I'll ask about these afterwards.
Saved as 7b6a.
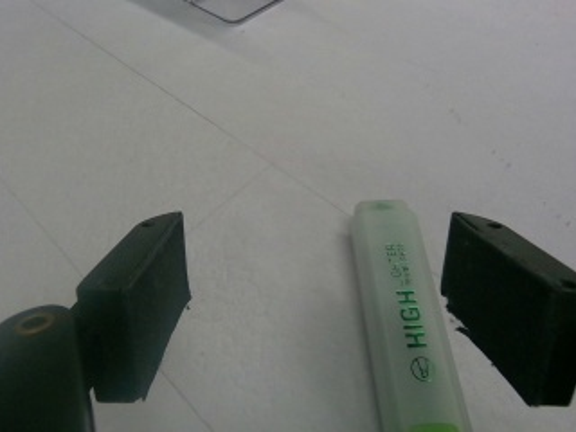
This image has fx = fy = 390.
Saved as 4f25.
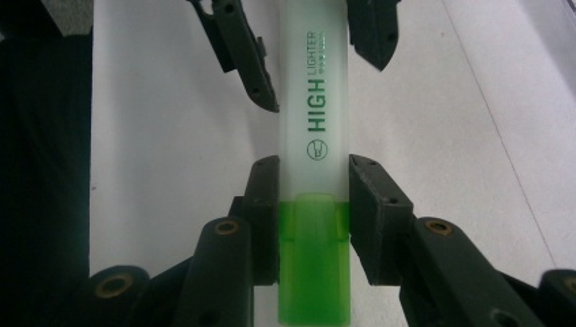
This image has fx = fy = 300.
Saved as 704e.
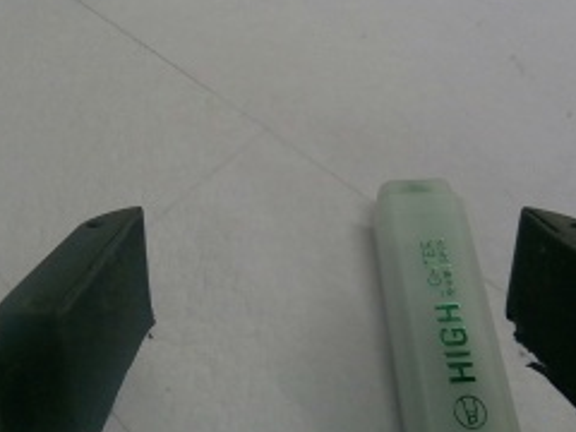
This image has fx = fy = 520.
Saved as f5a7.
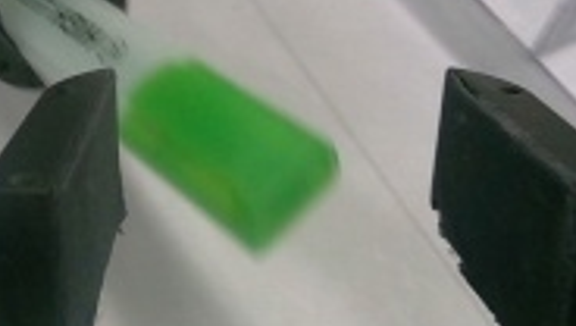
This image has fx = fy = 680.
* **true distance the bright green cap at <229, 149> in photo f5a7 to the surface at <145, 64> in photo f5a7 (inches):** 1.2
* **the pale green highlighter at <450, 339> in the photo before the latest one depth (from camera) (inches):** 4.9
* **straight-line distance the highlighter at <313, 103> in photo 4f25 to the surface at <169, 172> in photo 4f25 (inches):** 3.4
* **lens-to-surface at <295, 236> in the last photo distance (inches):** 7.8
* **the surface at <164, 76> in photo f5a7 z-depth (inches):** 5.6
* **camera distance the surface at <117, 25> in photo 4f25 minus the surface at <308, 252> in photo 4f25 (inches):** 3.3
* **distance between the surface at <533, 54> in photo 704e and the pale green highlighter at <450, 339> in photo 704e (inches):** 5.1
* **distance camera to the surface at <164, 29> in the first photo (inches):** 9.9
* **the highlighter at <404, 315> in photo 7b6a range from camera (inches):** 5.0
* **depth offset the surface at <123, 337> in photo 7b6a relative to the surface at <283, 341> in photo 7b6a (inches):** -2.8
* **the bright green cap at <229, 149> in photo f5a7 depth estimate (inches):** 5.2
